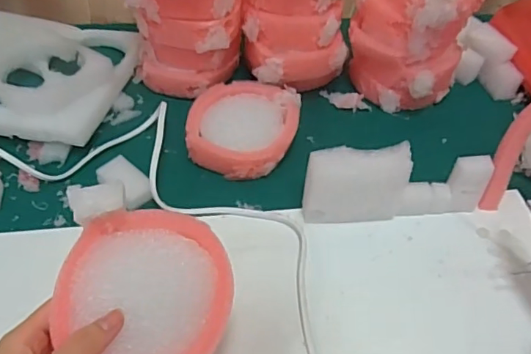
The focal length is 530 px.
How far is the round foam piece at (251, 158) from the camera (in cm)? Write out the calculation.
Endpoints: (185, 129), (298, 129)
Real size ≈ 10.5 cm
Size in pixels = 298 − 185 = 113 px
Distance = focal length × real size ÷ size in pixels = 530 × 10.5 ÷ 113 = 49.2 cm
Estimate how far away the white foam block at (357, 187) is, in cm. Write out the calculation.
Endpoints: (304, 180), (409, 180)
Real size ≈ 8.0 cm
Size in pixels = 409 − 304 = 105 px
Distance = focal length × real size ÷ size in pixels = 530 × 8.0 ÷ 105 = 40.4 cm
